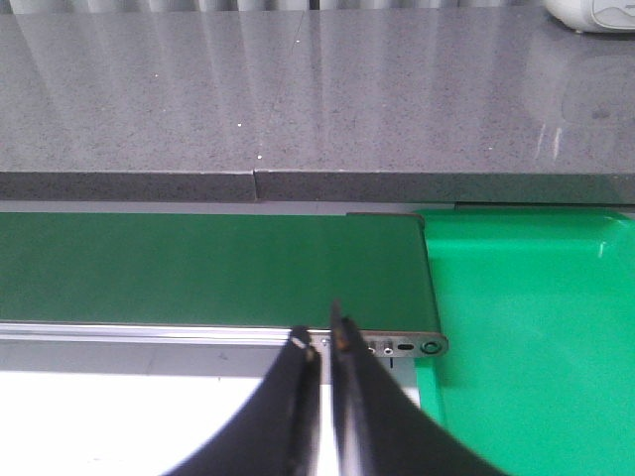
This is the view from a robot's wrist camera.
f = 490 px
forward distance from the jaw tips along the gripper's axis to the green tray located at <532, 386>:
0.248 metres.
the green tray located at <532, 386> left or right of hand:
Right.
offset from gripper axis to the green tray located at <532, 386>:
Right: 0.180 metres, down: 0.203 metres.
